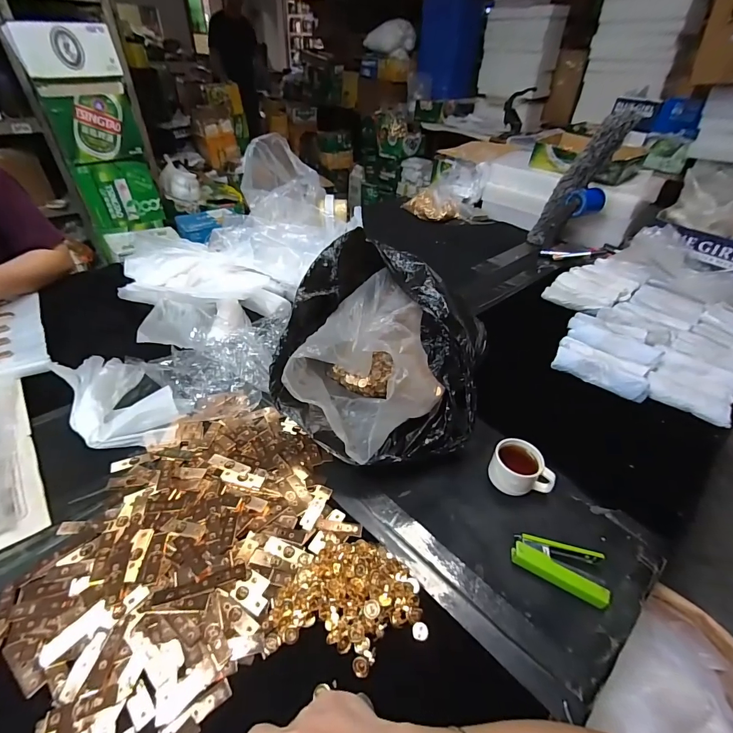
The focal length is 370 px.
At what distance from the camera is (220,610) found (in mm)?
385

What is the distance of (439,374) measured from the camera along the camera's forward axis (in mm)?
527

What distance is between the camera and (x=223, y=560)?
1.376ft

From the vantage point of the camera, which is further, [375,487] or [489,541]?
[375,487]

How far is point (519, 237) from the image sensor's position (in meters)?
1.208

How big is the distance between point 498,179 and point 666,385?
92.8cm

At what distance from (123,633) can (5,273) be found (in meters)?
0.755

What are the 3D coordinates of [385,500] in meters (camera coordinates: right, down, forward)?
(0.026, 0.181, 0.495)

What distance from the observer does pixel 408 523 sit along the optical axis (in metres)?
0.473

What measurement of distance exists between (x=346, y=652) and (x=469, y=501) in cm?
22.9

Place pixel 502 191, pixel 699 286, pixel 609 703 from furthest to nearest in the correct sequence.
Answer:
pixel 502 191 > pixel 699 286 > pixel 609 703

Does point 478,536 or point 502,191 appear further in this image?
point 502,191

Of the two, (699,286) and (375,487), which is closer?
(375,487)

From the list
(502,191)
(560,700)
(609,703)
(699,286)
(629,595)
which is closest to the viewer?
(560,700)

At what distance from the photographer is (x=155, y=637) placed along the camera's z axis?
36.3cm

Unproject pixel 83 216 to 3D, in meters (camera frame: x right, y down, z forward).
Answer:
(-1.377, -0.728, 1.790)

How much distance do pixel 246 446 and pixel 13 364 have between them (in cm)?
44.9

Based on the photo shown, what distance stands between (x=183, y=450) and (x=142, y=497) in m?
0.080

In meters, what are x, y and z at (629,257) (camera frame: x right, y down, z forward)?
(0.702, -0.291, 0.982)

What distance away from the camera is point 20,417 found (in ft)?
1.831

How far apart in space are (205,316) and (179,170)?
1431 mm

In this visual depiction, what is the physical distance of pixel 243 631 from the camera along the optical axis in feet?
1.227

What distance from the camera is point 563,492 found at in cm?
50.8
